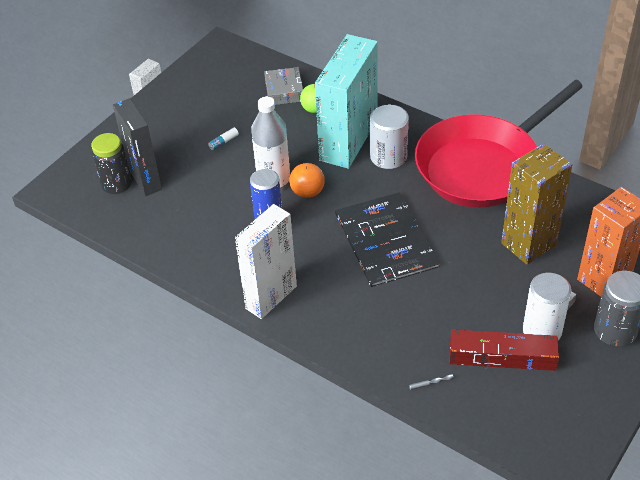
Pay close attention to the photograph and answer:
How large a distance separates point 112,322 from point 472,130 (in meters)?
1.324

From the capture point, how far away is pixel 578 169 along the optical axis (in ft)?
10.808

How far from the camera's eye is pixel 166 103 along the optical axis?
222.3 cm

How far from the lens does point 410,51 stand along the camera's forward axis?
372.3 centimetres

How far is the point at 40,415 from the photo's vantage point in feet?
9.067

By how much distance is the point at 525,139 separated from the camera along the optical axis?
2050 millimetres

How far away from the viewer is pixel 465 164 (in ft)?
6.751

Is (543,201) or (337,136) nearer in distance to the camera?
(543,201)

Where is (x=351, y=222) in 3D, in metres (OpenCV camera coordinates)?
(0.059, -0.033, 1.959)

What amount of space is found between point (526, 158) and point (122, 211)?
30.60 inches

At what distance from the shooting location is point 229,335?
114.74 inches

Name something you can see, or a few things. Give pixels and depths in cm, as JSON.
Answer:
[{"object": "battery", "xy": [223, 138], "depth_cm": 211.8}]

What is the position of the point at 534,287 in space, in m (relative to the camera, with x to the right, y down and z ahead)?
(0.349, 0.077, 1.694)

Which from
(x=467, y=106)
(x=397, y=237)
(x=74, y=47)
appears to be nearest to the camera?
(x=397, y=237)

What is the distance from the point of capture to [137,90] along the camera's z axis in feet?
10.792

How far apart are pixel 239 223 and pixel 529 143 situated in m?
0.588

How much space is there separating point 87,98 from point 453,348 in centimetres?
226.2

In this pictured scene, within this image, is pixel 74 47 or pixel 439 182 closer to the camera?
pixel 439 182
